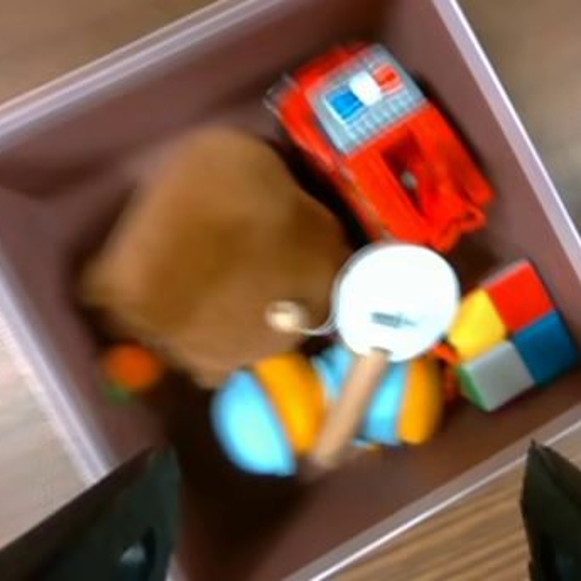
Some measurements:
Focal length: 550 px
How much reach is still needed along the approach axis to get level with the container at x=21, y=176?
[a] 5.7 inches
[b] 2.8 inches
[a]
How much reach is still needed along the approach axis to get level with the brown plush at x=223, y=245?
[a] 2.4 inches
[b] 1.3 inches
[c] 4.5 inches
[c]
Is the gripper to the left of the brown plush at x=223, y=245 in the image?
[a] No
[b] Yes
[a]
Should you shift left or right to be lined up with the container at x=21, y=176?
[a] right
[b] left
[b]
